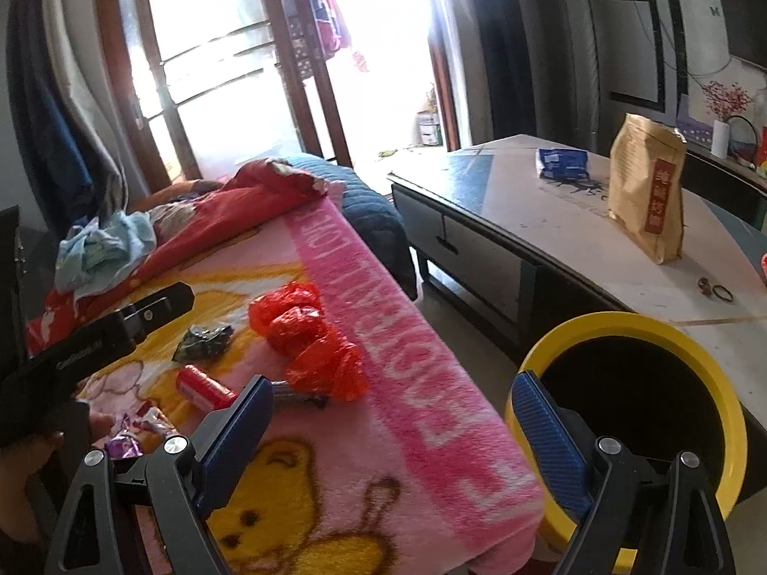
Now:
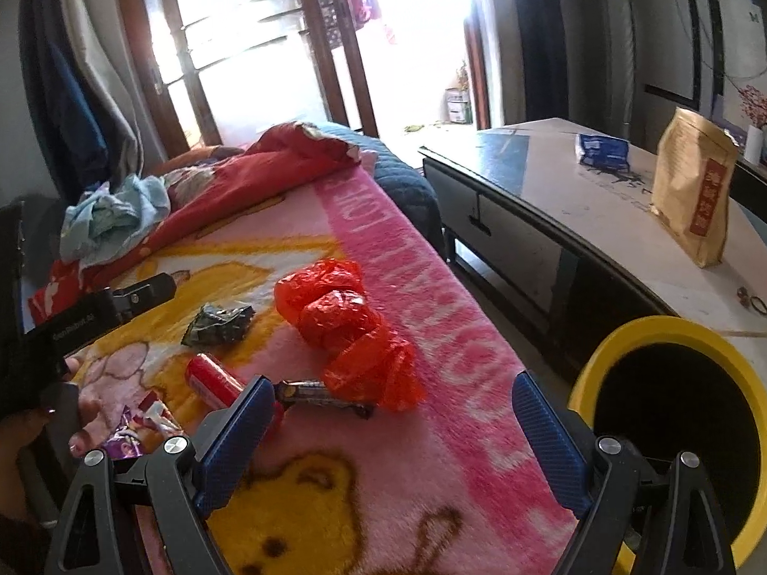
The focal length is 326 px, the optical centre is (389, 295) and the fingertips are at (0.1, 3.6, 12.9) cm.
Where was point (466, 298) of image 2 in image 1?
[408, 308]
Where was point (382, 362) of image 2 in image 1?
[331, 361]
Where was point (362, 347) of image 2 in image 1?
[315, 349]
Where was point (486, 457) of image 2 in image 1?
[421, 436]
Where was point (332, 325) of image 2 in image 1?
[292, 333]
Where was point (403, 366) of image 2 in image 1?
[349, 364]
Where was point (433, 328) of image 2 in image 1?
[379, 334]
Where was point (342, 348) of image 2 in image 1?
[299, 351]
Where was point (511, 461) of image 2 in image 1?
[443, 439]
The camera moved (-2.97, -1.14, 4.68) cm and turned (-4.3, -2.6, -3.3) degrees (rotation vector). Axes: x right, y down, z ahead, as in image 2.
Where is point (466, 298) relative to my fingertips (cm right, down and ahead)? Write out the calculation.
Same point in image 1: (408, 308)
Lens distortion: small
Corrected for the turn = (408, 308) rotated by (4.3, 2.6, 3.3) degrees = (423, 285)
Disparity in x = 423 - 466 = -43 px
Pixels from centre = 423 - 389 = 34 px
Depth = (focal length * move right - pixels from centre * move ahead) / disparity = (326 * (-2.97) - 34 * 4.68) / (-43) = (-968.22 - 159.12) / (-43) = -1127.34 / (-43) = 26.2 cm
Right of the camera = (x - centre x) * depth / focal length = (466 - 389) * 26.2 / 326 = 6.2 cm
Down from the camera = (y - centre y) * depth / focal length = (298 - 295) * 26.2 / 326 = 0.2 cm
From the fingertips = (right, down, depth) - fingertips = (6.2, 0.2, 26.2) - (0.1, 3.6, 12.9) = (6.1, -3.4, 13.3) cm
Between the fingers? no
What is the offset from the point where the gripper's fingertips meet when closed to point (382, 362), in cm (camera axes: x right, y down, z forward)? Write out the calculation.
Same point in image 1: (331, 361)
Lens distortion: small
Corrected for the turn = (331, 361) rotated by (4.3, 2.6, 3.3) degrees = (344, 333)
Disparity in x = 344 - 382 = -38 px
Pixels from centre = 344 - 389 = -45 px
Depth = (focal length * move right - pixels from centre * move ahead) / disparity = (326 * (-2.97) - (-45) * 4.68) / (-38) = (-968.22 - (-210.6)) / (-38) = -757.62 / (-38) = 19.9 cm
Right of the camera = (x - centre x) * depth / focal length = (382 - 389) * 19.9 / 326 = -0.4 cm
Down from the camera = (y - centre y) * depth / focal length = (362 - 295) * 19.9 / 326 = 4.1 cm
From the fingertips = (right, down, depth) - fingertips = (-0.4, 4.1, 19.9) - (0.1, 3.6, 12.9) = (-0.5, 0.5, 7.0) cm
Between the fingers? no
